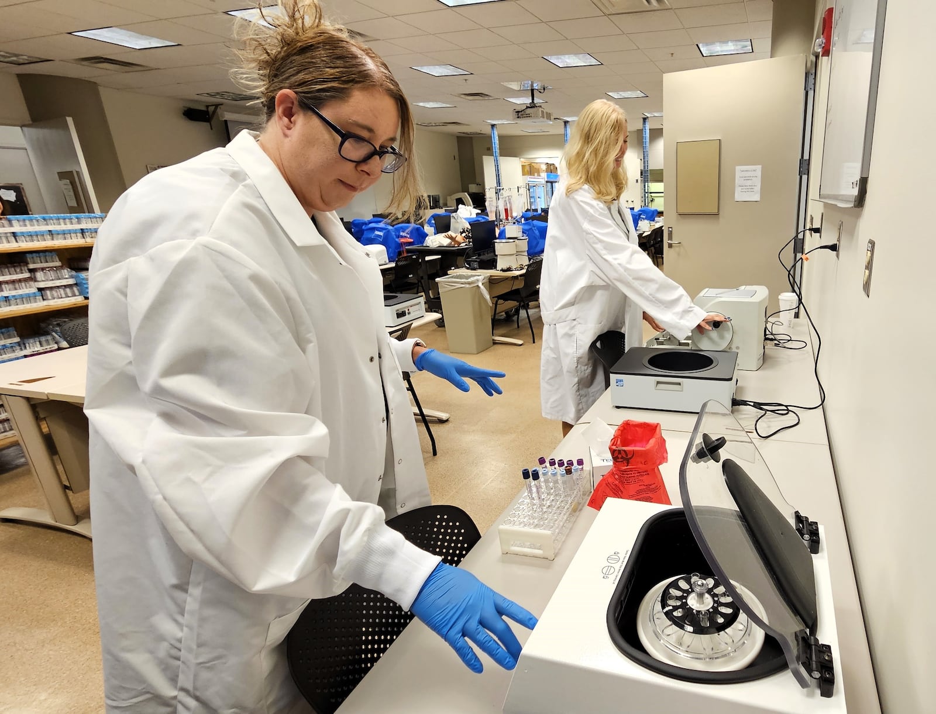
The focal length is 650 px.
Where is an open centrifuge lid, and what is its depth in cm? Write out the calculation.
Pixel: (750, 530)
Edge pixels: (699, 411), (812, 684)
Size in the image = √((812 − 699)² + (684 − 411)²) = 295 px
Real size ≈ 33.5 cm
Distance = focal length × real size ÷ size in the image = 650 × 33.5 ÷ 295 = 73.8 cm
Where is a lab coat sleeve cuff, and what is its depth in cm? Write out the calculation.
Pixel: (392, 566)
Edge pixels: (358, 555), (428, 576)
Size in the image = √((428 − 358)² + (576 − 555)²) = 73 px
Real size ≈ 9.6 cm
Distance = focal length × real size ÷ size in the image = 650 × 9.6 ÷ 73 = 85.5 cm
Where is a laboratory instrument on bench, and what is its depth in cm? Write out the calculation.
Pixel: (673, 378)
Edge pixels: (611, 383), (734, 372)
Size in the image = √((734 − 611)² + (383 − 372)²) = 123 px
Real size ≈ 29.9 cm
Distance = focal length × real size ÷ size in the image = 650 × 29.9 ÷ 123 = 158.0 cm
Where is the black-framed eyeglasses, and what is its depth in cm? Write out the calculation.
Pixel: (360, 146)
Edge pixels: (299, 102), (398, 168)
Size in the image = √((398 − 299)² + (168 − 102)²) = 119 px
Real size ≈ 17.6 cm
Distance = focal length × real size ÷ size in the image = 650 × 17.6 ÷ 119 = 96.1 cm
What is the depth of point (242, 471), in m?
0.803
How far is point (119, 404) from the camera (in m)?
0.880
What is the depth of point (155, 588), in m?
0.971
